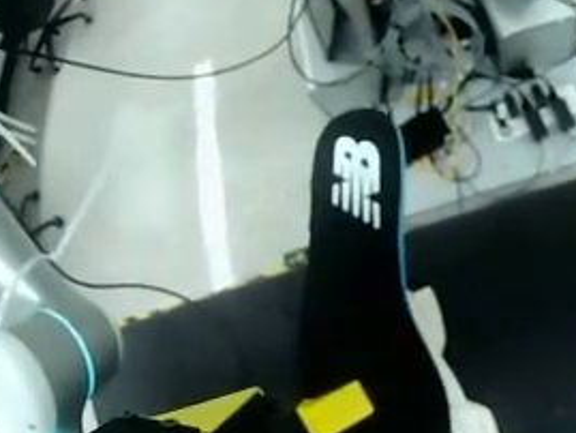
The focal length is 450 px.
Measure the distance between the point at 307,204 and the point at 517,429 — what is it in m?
1.12

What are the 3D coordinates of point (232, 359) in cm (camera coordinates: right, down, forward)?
(-9.2, 20.8, 65.5)

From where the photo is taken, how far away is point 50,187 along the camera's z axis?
2.42m

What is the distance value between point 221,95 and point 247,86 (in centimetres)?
13.6

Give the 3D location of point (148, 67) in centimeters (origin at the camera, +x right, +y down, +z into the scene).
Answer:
(-75.8, -74.1, 218.4)

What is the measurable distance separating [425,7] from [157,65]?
1503 millimetres

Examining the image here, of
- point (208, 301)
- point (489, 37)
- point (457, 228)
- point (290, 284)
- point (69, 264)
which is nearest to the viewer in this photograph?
point (457, 228)

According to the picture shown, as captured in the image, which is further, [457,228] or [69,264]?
[69,264]

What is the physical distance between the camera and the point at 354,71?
45.30 inches

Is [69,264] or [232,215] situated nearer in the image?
[232,215]

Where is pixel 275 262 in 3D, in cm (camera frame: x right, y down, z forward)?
(-4.6, 15.5, 155.3)

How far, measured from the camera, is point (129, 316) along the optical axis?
1891 millimetres

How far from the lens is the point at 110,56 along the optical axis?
2413 millimetres

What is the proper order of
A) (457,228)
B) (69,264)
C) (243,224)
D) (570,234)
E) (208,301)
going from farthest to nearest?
(69,264) > (243,224) > (208,301) > (457,228) > (570,234)

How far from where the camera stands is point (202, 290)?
1.72 metres

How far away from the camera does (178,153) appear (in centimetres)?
191.7

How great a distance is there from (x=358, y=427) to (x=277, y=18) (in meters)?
1.86

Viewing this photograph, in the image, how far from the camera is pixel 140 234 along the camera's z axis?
1943 mm

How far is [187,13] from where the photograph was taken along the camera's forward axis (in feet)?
7.07

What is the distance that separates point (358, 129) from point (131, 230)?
1863mm

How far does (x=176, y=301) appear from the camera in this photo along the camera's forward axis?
176.2cm

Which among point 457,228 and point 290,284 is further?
point 290,284

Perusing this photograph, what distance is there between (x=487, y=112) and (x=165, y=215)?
1.33m
